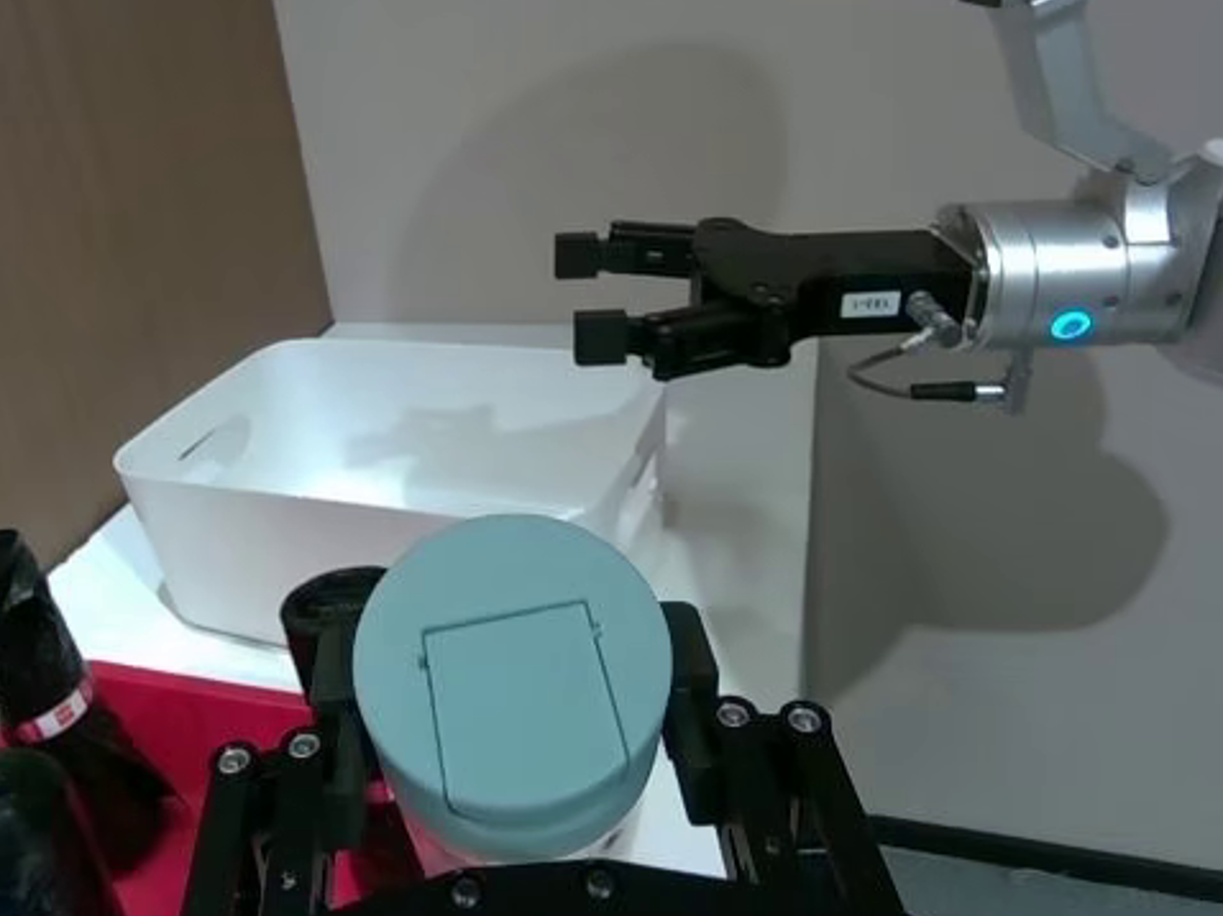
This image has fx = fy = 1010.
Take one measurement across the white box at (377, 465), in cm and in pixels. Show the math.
True size ≈ 32.7 cm
Edge pixels: (145, 529), (661, 388)
Size in pixels = sqrt((661 - 145)^2 + (529 - 388)^2) = 535 px
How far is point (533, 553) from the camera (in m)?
0.169
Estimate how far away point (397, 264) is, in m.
1.023
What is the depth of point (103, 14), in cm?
74.0
